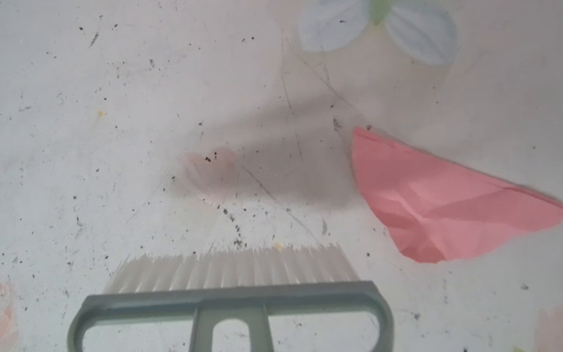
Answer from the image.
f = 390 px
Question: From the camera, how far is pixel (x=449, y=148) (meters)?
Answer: 0.215

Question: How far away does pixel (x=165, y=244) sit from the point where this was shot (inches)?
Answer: 9.1

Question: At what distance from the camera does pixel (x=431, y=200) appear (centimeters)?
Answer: 21.2

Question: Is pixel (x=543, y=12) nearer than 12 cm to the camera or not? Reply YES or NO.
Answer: NO.

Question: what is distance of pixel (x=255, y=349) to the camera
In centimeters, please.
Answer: 9.6

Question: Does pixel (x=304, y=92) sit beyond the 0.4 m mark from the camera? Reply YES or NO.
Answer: NO.

